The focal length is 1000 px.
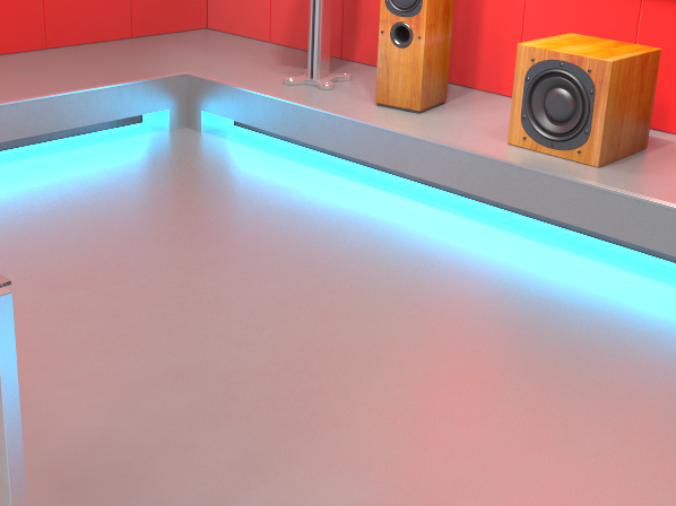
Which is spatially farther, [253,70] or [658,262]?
[253,70]

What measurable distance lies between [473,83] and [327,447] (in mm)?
2491

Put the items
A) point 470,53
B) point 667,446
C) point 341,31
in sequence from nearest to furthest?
point 667,446 < point 470,53 < point 341,31

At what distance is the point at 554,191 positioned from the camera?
3.25 metres

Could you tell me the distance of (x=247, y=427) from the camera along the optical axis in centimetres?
225

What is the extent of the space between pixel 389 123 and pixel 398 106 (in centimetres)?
21

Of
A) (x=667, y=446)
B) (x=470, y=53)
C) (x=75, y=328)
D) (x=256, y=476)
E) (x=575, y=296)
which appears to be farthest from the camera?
(x=470, y=53)

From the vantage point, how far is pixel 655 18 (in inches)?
145

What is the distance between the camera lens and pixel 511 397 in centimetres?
242

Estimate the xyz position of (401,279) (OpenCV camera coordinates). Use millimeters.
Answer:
(192, 79, 3026)

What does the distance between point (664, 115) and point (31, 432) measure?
2.61 metres

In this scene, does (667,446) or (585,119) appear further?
(585,119)

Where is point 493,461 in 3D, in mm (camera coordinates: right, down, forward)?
(331, 443, 2167)

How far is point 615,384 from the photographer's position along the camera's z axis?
8.18 feet

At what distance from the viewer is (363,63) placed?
4.71m

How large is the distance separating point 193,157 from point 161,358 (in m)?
1.69

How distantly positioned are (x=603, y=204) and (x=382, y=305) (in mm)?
815

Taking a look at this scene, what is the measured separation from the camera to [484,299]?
292 centimetres

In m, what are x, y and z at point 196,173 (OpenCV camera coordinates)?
(-0.55, -0.31, 3.88)

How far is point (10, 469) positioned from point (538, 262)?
2.14 m

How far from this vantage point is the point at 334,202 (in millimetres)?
3634

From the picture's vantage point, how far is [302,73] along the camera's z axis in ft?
14.6

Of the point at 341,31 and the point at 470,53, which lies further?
the point at 341,31
